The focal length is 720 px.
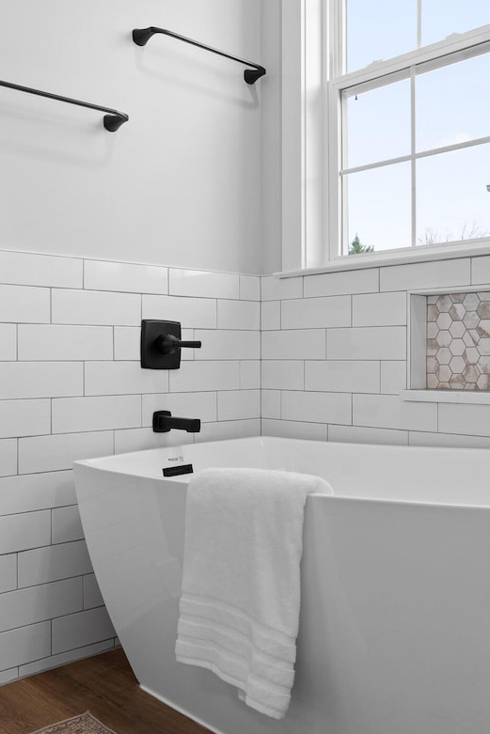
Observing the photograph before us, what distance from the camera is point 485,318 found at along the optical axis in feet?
7.59

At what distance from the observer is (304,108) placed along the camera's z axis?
8.94ft

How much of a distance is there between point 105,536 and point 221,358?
0.98m

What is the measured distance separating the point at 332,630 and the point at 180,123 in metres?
1.85

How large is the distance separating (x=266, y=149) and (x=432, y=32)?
737 mm

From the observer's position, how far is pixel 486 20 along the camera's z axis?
2335mm

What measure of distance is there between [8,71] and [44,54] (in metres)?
0.15

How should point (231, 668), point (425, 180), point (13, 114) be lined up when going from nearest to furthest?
1. point (231, 668)
2. point (13, 114)
3. point (425, 180)

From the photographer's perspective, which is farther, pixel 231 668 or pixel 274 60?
pixel 274 60

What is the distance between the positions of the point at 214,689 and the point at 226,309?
139 centimetres

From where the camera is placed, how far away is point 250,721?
167 centimetres

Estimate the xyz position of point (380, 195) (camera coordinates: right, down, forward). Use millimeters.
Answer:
(499, -631, 2647)

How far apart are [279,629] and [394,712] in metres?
0.26

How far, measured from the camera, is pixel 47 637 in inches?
86.2

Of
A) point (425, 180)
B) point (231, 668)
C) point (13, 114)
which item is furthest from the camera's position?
point (425, 180)

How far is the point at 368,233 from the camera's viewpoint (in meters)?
2.69

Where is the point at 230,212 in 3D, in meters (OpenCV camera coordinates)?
(-0.05, -0.59, 2.75)

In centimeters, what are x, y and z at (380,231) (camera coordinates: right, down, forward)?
(50, -50, 264)

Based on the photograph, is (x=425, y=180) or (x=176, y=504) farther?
(x=425, y=180)

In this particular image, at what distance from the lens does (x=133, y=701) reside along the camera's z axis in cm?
196

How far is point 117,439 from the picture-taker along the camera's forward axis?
7.72 ft

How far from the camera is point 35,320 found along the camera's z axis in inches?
84.4

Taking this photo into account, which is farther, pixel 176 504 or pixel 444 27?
pixel 444 27
